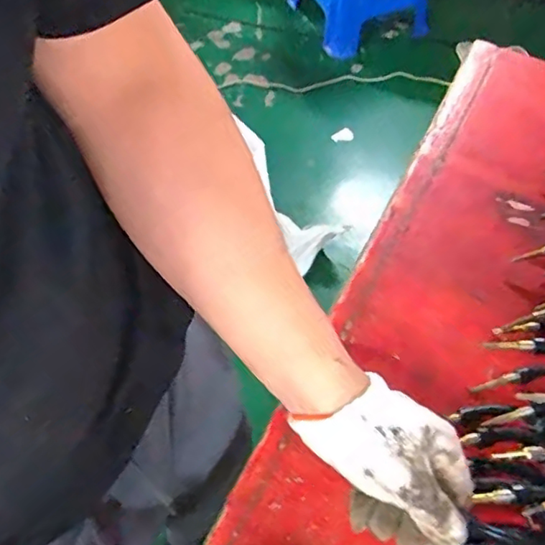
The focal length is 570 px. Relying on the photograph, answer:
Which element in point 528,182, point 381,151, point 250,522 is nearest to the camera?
point 250,522

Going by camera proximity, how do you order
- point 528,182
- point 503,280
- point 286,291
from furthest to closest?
1. point 528,182
2. point 503,280
3. point 286,291

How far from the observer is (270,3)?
87.36 inches

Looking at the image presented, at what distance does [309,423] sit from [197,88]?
22.0 cm

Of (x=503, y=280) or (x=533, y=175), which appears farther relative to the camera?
(x=533, y=175)

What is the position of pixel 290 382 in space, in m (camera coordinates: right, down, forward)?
(0.012, 0.072, 0.368)

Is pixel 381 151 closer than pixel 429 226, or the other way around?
pixel 429 226

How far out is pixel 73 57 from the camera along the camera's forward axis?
1.067 ft

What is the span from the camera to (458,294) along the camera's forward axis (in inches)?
25.59

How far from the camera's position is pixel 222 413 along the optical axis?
543 millimetres

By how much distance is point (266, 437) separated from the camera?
540mm

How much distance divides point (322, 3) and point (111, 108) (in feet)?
6.44

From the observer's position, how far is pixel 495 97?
0.81 meters

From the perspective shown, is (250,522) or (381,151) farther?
(381,151)

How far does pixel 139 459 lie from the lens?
1.373ft

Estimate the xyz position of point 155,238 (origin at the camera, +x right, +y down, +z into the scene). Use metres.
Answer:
(-0.073, -0.021, 0.367)

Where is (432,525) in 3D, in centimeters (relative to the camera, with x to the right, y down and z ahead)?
(10.7, 16.9, 36.3)

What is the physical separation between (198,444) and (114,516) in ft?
0.34

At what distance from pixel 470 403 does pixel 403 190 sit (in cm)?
28.3

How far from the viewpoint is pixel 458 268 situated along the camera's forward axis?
0.67 meters

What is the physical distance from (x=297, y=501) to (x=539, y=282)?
365mm

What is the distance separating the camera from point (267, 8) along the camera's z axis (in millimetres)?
2217

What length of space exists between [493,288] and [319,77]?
1699 mm
